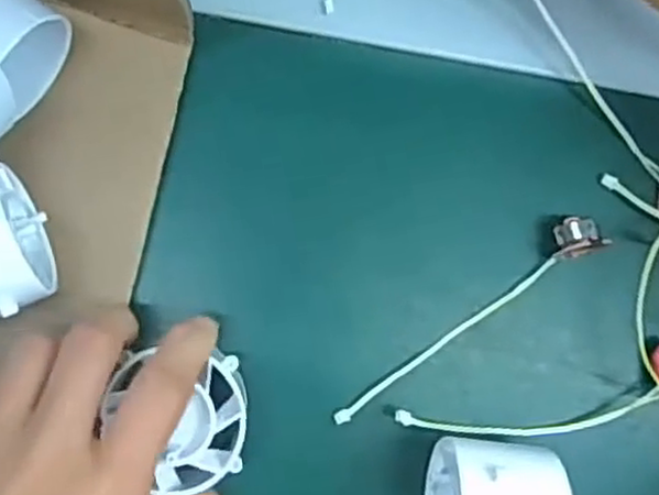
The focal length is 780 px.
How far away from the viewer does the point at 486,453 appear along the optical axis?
27.1 centimetres

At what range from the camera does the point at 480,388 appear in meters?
0.31

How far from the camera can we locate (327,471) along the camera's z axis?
12.27 inches

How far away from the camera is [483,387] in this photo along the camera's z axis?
31.2 centimetres

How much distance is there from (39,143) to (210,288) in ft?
0.28

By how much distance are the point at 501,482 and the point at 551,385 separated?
6.2cm

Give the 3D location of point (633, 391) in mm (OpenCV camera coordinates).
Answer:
(113, 53, 321)

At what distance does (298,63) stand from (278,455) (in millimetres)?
155

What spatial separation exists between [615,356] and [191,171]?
180mm

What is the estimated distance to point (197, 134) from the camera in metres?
0.30

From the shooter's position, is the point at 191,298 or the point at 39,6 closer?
the point at 39,6

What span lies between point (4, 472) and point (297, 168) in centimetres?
16.2

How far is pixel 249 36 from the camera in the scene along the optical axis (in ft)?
1.00

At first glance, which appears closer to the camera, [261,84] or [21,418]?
[21,418]

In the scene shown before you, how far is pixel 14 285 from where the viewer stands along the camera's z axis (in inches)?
9.58

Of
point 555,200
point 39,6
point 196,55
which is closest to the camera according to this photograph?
point 39,6

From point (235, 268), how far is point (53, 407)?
0.339 feet

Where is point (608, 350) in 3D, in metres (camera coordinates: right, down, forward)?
(0.107, 0.039, 0.326)

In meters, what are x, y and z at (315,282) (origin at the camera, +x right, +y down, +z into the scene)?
(-0.007, 0.014, 0.322)

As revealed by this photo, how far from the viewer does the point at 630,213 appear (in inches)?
12.57

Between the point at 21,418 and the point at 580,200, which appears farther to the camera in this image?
the point at 580,200

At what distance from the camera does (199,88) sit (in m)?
0.30

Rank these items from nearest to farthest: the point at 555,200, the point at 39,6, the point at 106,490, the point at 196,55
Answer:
the point at 106,490, the point at 39,6, the point at 196,55, the point at 555,200
